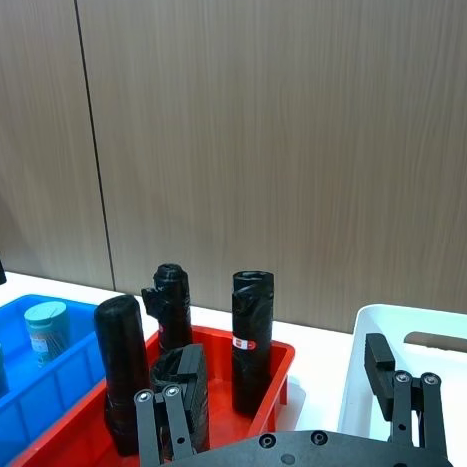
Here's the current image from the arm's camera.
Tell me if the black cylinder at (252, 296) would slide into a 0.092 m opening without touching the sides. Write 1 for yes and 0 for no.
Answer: 1
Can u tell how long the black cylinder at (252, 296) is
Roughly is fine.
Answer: 16 cm.
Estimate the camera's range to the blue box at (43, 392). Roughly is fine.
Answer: 42 cm.
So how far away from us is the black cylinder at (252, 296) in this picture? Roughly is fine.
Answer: 41 cm.
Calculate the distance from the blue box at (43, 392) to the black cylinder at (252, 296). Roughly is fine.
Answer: 25 cm.
